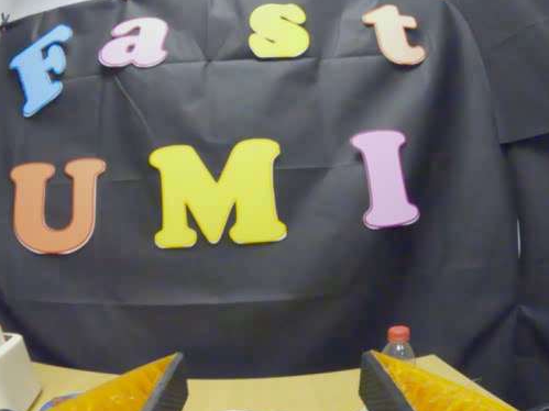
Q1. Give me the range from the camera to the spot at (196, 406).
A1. 59.1 cm.

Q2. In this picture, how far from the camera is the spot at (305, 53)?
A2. 104.1 cm.

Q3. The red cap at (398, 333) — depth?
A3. 46.5 cm.

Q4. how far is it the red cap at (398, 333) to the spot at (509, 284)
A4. 66.8 cm.

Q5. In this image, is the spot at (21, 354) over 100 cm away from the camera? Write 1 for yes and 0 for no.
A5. 0

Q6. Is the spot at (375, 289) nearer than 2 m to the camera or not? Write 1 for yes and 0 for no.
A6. 1

